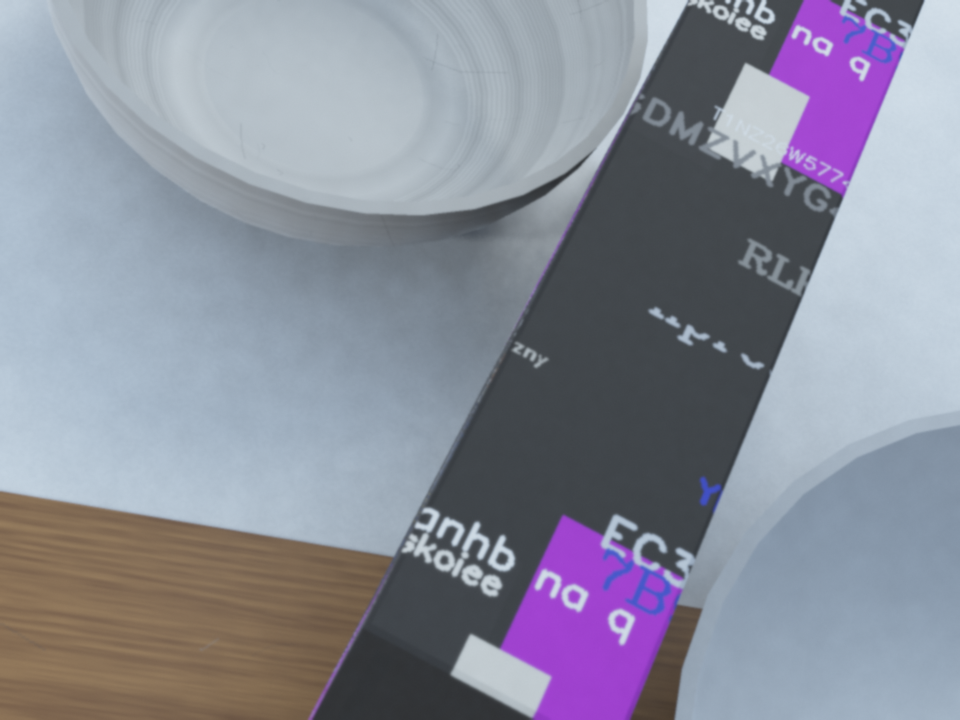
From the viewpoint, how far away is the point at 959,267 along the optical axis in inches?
18.13

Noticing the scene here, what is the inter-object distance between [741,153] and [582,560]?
86 mm

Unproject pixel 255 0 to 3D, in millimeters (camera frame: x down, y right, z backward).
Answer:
(-80, -50, -439)

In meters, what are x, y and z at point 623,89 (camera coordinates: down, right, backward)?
(-0.055, 0.029, -0.400)

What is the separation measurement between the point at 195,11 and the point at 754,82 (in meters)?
0.146

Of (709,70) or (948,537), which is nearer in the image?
(709,70)

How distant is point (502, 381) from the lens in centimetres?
29.5

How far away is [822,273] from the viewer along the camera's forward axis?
0.448 metres

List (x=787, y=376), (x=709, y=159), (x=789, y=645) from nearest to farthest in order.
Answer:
(x=709, y=159) < (x=789, y=645) < (x=787, y=376)

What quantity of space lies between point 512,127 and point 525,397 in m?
0.146

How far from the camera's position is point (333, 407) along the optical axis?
1.294 feet

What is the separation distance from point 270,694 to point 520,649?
9.9 cm

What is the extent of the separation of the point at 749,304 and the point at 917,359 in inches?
5.47

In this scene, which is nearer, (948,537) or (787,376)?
(948,537)

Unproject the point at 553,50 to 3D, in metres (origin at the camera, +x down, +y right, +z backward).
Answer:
(-0.068, 0.016, -0.434)

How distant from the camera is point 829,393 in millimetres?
431

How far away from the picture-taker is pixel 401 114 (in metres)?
0.433

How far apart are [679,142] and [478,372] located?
0.094 m

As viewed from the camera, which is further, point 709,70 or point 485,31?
point 485,31

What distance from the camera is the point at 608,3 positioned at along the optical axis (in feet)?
1.391

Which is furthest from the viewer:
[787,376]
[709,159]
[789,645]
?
[787,376]

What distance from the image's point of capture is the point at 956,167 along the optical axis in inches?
18.78

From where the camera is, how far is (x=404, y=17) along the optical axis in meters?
0.447
